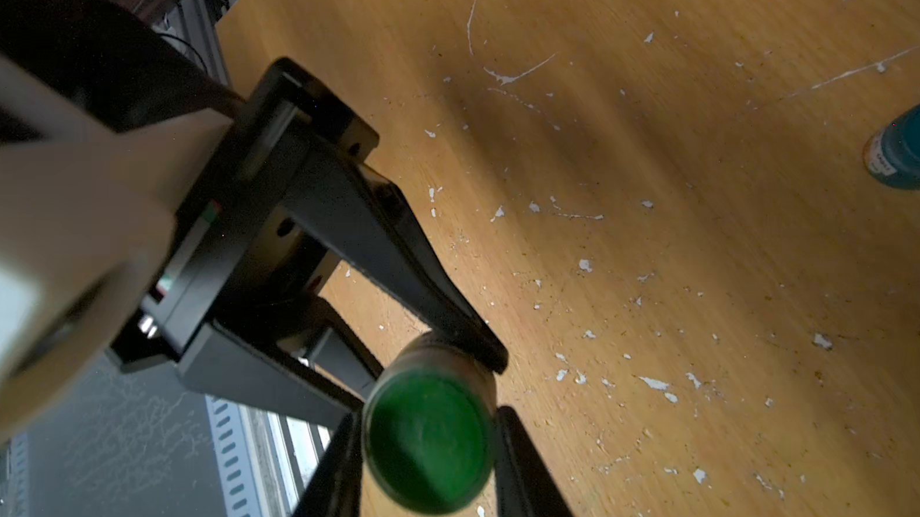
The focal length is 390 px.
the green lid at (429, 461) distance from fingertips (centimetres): 1.0
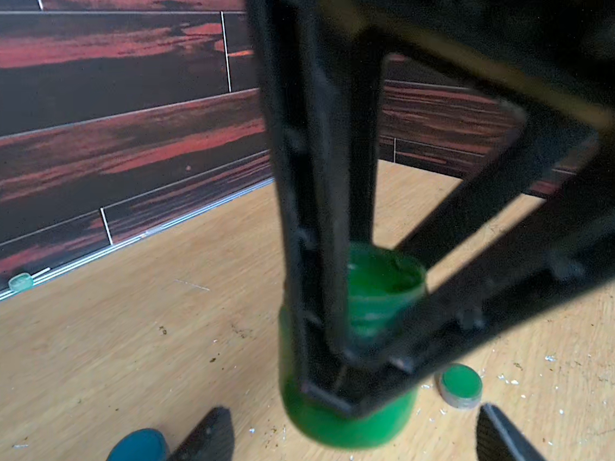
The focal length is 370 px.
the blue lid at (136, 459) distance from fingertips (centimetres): 19.6
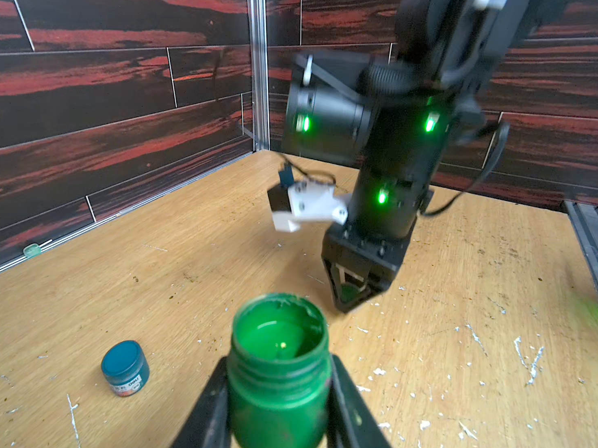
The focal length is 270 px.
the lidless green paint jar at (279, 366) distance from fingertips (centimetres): 3.3
